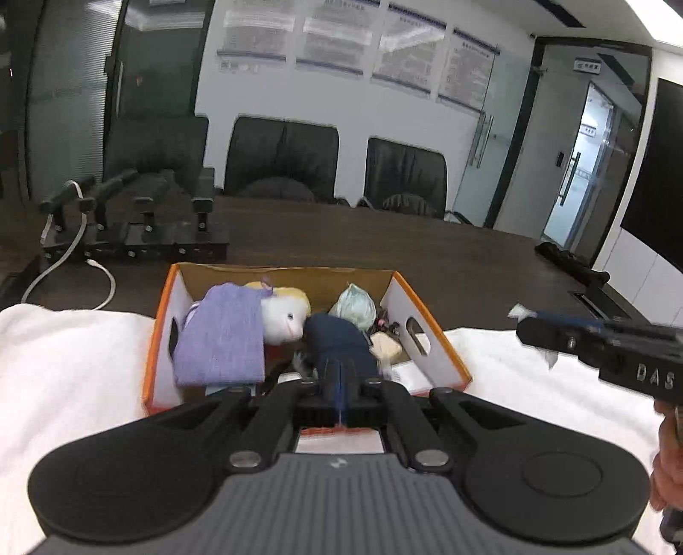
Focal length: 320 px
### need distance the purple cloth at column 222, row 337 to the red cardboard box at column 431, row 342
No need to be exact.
Approximately 10 inches.

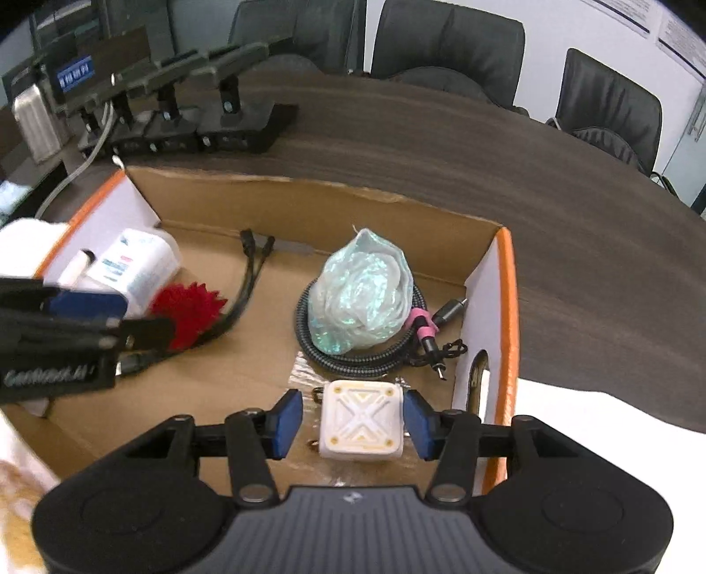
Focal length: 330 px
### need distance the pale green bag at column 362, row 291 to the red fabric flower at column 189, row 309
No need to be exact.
Approximately 4 inches.

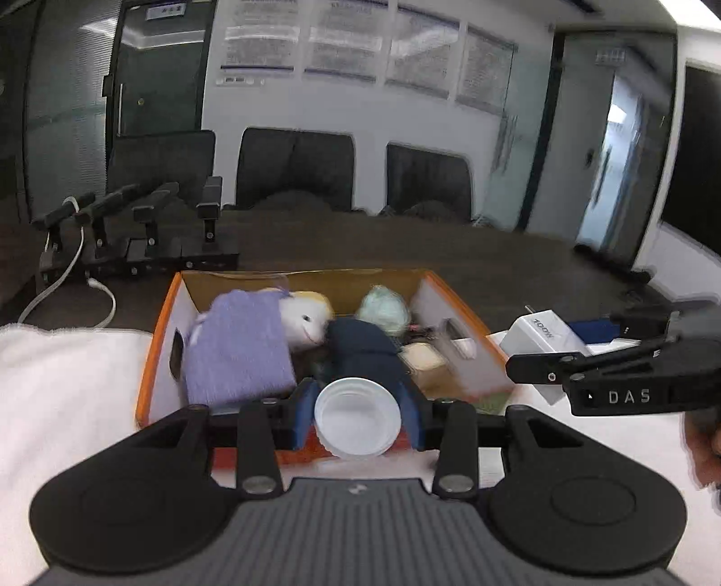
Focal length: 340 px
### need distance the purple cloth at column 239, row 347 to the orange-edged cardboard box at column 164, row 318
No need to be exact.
Approximately 3 inches.

